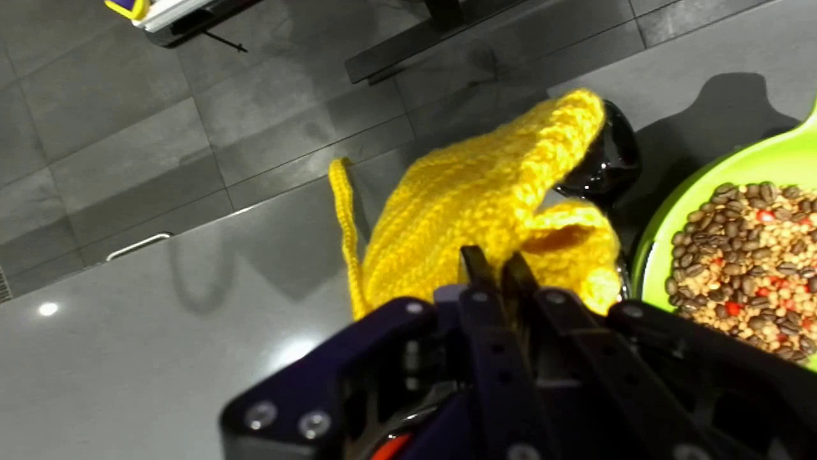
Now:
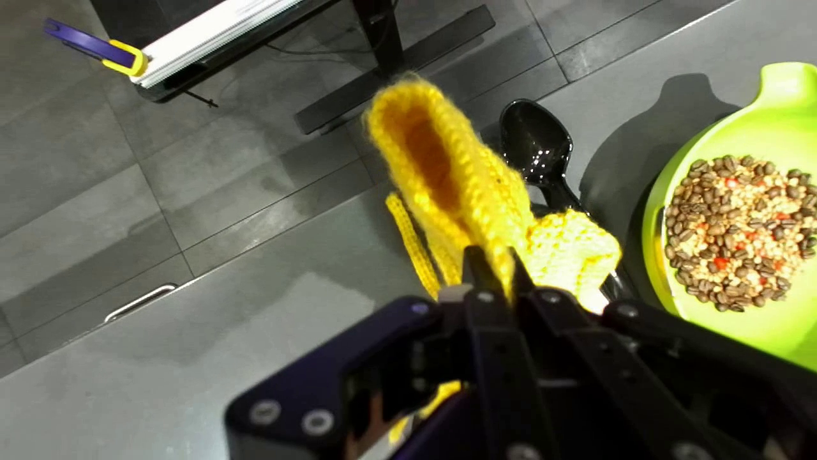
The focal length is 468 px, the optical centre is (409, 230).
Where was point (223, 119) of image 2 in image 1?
[274, 60]
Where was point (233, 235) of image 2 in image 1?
[275, 177]
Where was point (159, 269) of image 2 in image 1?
[205, 202]
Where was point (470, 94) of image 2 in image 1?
[531, 55]
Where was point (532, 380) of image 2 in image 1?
on the gripper
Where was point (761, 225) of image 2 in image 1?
[794, 272]
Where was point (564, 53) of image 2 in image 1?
[647, 16]
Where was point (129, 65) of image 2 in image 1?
[130, 8]
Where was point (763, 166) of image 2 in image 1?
[811, 201]
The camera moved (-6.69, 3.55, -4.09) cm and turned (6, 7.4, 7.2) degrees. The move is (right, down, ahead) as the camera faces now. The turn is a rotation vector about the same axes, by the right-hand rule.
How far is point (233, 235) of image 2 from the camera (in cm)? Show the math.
In image 1: (275, 177)
Lens distortion: small
Without the rotation = (275, 177) rotated by (-6, -7.4, -7.2) degrees = (205, 247)
Disparity in x = 205 − 233 = -28 px
Pixels from centre = 205 − 409 = -204 px
Depth = (focal length × move right − pixels from centre × move ahead) / disparity = (468 × (-6.69) − (-204) × (-4.09)) / (-28) = (-3130.92 − 834.36) / (-28) = -3965.28 / (-28) = 141.6 cm
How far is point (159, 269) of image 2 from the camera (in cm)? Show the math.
In image 1: (205, 202)
Lens distortion: small
Without the rotation = (205, 202) rotated by (-6, -7.4, -7.2) degrees = (129, 282)
Disparity in x = 129 − 159 = -30 px
Pixels from centre = 129 − 409 = -280 px
Depth = (focal length × move right − pixels from centre × move ahead) / disparity = (468 × (-6.69) − (-280) × (-4.09)) / (-30) = (-3130.92 − 1145.2) / (-30) = -4276.12 / (-30) = 142.5 cm
